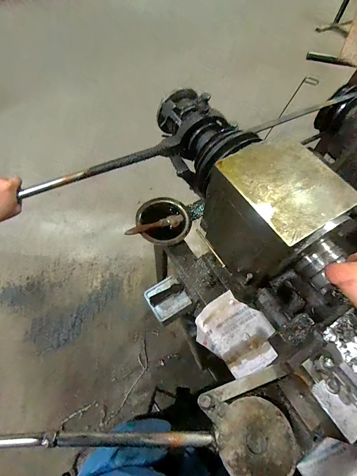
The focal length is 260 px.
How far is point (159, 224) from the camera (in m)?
0.63
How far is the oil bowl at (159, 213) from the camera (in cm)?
65.2
